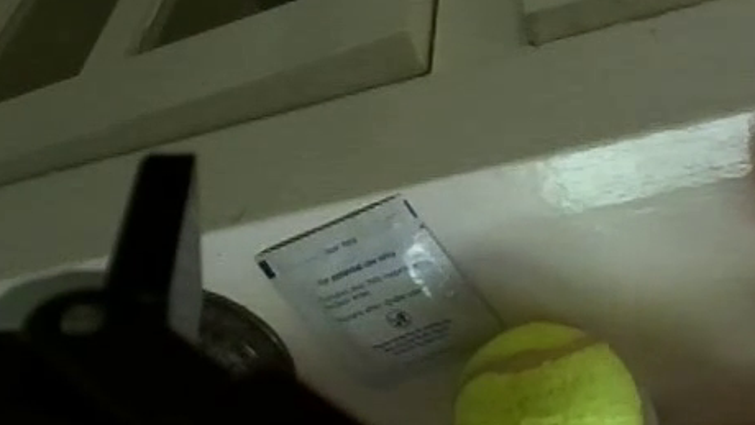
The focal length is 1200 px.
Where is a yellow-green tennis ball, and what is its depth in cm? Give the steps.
Pixel: (545, 401)
Opposite edges: (457, 395), (637, 387)
Apparent size = √((637 − 457)² + (395 − 387)²) = 180 px
True size ≈ 6.3 cm
Distance = focal length × true size ÷ apparent size = 1200 × 6.3 ÷ 180 = 42.0 cm
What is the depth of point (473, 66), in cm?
45.1
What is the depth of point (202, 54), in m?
0.573
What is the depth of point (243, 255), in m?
0.436
